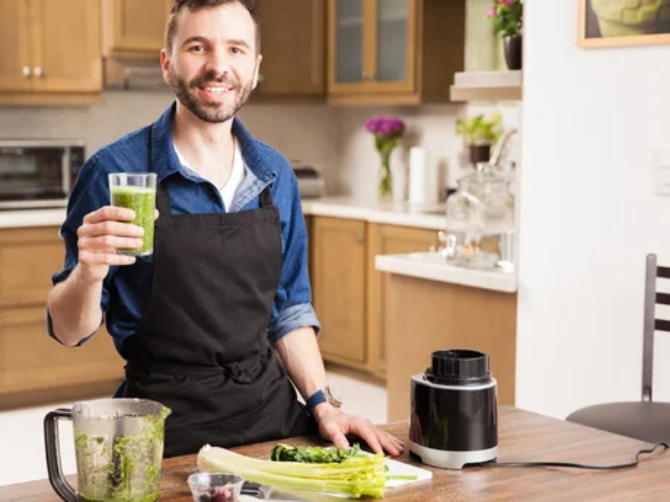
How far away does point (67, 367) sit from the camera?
17.1 feet

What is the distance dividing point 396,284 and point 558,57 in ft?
3.19

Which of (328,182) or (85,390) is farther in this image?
(328,182)

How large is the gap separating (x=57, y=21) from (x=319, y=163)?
2.01 metres

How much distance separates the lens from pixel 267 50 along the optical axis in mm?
6113

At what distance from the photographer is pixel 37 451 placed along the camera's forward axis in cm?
446

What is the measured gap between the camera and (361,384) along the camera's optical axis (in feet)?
18.9

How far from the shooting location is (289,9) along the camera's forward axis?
6.16 metres

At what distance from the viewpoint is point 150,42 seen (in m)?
5.56

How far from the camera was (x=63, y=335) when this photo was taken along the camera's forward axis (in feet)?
5.93

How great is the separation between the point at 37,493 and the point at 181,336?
427 millimetres

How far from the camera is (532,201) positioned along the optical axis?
11.0ft

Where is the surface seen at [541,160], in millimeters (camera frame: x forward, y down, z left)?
(3319, -271, -618)

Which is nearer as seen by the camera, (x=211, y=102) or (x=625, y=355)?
(x=211, y=102)

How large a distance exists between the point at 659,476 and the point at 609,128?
5.37 ft

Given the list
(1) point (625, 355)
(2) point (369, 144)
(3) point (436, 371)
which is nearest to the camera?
(3) point (436, 371)

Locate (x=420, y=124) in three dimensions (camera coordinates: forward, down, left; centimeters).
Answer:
(608, -70, -47)

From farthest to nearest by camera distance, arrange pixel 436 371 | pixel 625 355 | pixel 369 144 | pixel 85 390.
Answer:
pixel 369 144
pixel 85 390
pixel 625 355
pixel 436 371

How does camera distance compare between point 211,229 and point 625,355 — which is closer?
point 211,229

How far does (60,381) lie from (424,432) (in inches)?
150

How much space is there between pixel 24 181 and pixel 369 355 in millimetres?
1924

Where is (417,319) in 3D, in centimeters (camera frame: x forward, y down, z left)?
(370, 23, -28)

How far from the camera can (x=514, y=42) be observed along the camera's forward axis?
3.48 metres
